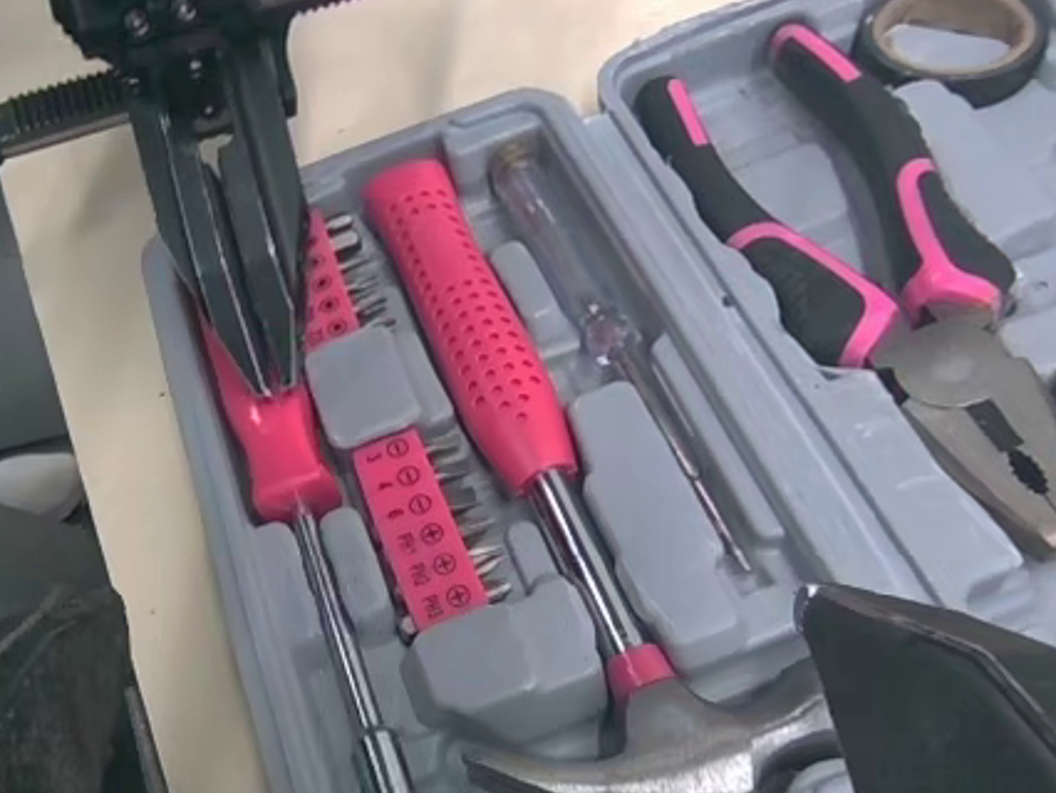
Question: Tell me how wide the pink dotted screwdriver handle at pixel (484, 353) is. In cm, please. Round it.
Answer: approximately 2 centimeters

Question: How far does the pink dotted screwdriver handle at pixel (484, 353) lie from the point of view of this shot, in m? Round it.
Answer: approximately 0.23 meters

